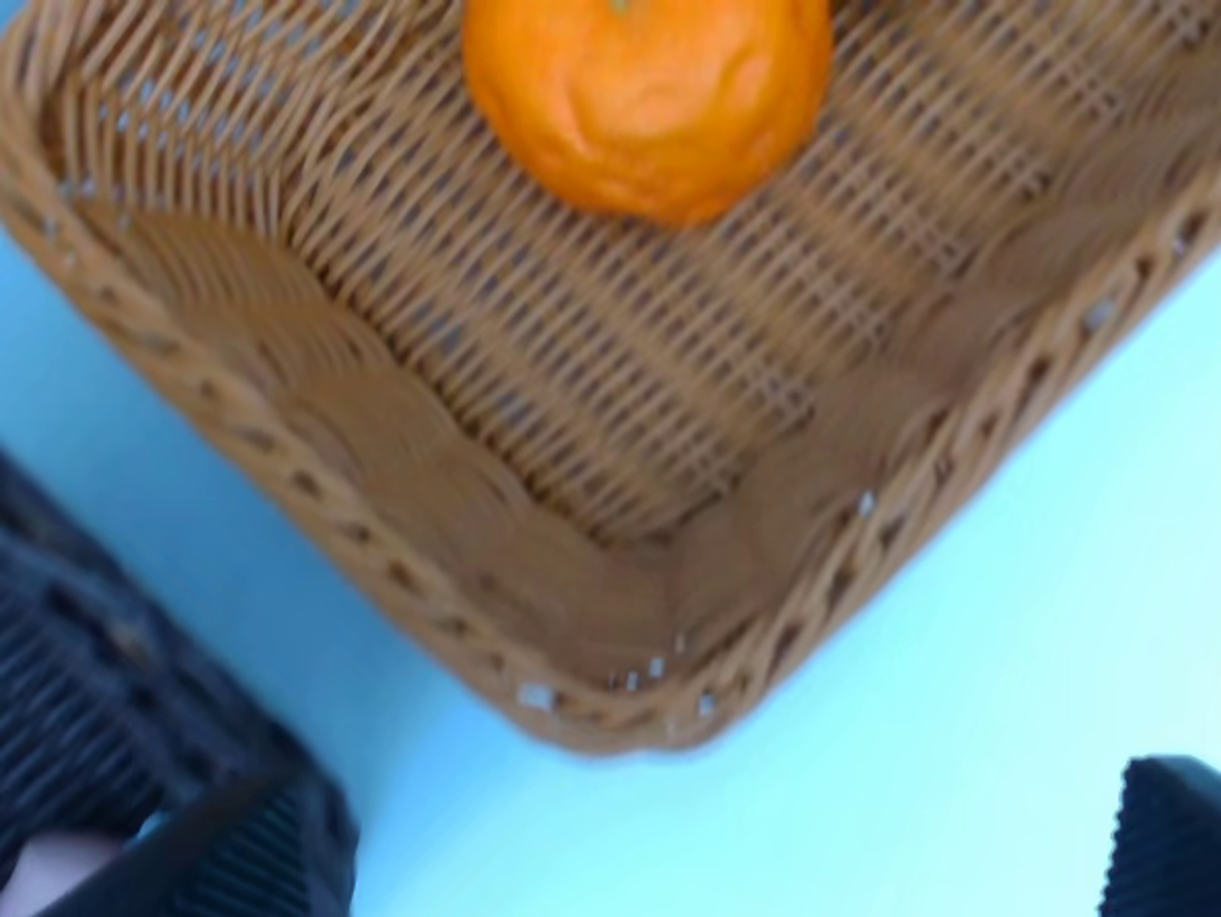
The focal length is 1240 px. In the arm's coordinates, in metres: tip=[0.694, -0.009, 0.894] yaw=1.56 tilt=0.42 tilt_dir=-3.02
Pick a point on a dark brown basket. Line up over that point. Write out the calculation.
Dark brown basket: pixel (619, 457)
Going straight down, the gripper lands at: (718, 677)
Offset right in the picture ≈ -0.022 m
Offset up in the picture ≈ 0.043 m
Picture right, in the arm's axes = (cos(yaw), sin(yaw)) = (cos(1.56), sin(1.56)) = (0.011, 1.000)
Picture up, in the arm's axes = (-sin(yaw), cos(yaw)) = (-1.000, 0.011)
Move = offset right × picture right + offset up × picture up = -0.022 × (0.011, 1.000) + 0.043 × (-1.000, 0.011) = (-0.043, -0.022) m
Target = tip + move = (0.694, -0.009) + (-0.043, -0.022) = (0.651, -0.031) m
Distance to move = √((-0.043)² + (-0.022)²) = 0.048 m
Already lined up (within 0.02 m)? 0.048 ≥ 0.02, so no
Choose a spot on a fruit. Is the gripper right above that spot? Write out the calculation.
Fruit: pixel (654, 112)
Going straight down, the gripper lands at: (718, 677)
Offset right in the picture ≈ -0.010 m
Offset up in the picture ≈ 0.103 m
Picture right, in the arm's axes = (cos(yaw), sin(yaw)) = (cos(1.56), sin(1.56)) = (0.011, 1.000)
Picture up, in the arm's axes = (-sin(yaw), cos(yaw)) = (-1.000, 0.011)
Move = offset right × picture right + offset up × picture up = -0.010 × (0.011, 1.000) + 0.103 × (-1.000, 0.011) = (-0.103, -0.009) m
Target = tip + move = (0.694, -0.009) + (-0.103, -0.009) = (0.591, -0.018) m
Distance to move = √((-0.103)² + (-0.009)²) = 0.103 m
Lined up (within 0.02 m)? 0.103 ≥ 0.02, so no
